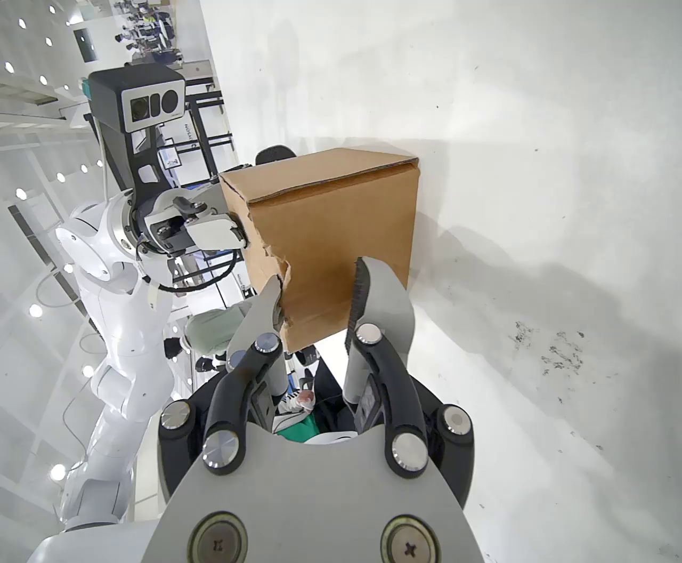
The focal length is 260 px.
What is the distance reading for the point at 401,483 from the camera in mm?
53

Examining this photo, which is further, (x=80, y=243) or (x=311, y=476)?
(x=80, y=243)

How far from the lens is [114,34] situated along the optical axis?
3.747 meters

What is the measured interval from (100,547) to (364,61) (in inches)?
24.90

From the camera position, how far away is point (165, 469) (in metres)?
0.062

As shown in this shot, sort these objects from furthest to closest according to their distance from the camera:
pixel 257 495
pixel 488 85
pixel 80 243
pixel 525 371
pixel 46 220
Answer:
pixel 46 220, pixel 80 243, pixel 525 371, pixel 488 85, pixel 257 495

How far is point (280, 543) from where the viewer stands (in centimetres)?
4.6

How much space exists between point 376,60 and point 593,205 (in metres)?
0.107

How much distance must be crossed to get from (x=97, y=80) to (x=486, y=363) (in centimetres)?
28.1

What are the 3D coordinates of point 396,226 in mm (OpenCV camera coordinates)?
(36, -26, 125)

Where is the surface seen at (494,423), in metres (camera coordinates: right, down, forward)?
(0.088, 0.071, 0.124)

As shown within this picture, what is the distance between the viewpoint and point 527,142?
7.0 centimetres

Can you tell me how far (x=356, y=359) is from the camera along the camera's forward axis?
0.278 feet

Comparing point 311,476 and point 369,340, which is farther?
point 369,340

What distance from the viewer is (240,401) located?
70 mm

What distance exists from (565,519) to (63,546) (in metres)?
0.603

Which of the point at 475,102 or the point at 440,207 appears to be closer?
the point at 475,102

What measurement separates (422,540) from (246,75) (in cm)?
41.1

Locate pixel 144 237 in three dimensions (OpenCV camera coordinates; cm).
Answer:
(-16.3, -4.1, 23.8)

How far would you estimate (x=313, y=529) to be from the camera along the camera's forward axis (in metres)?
0.048

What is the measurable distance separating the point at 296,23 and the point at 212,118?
13.022 feet

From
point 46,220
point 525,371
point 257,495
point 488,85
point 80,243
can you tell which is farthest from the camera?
point 46,220

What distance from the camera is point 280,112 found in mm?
251
